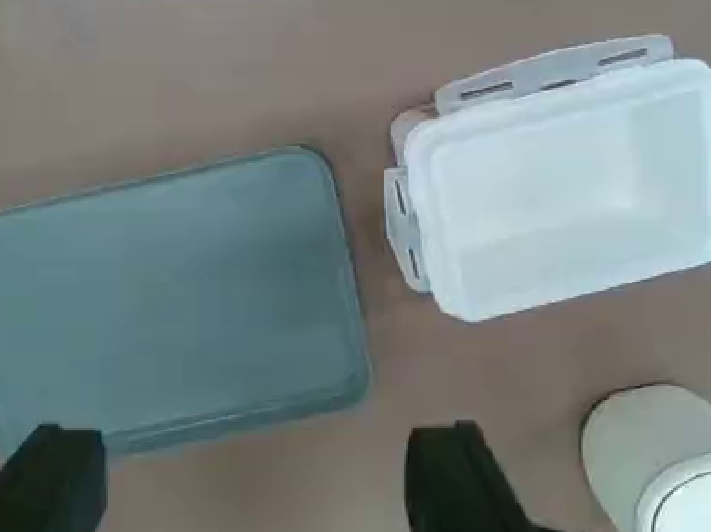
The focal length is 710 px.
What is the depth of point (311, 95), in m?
0.584
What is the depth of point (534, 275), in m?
0.552
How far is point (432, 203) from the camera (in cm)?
49.4
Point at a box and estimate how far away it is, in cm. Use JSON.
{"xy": [569, 196], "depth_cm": 61.6}
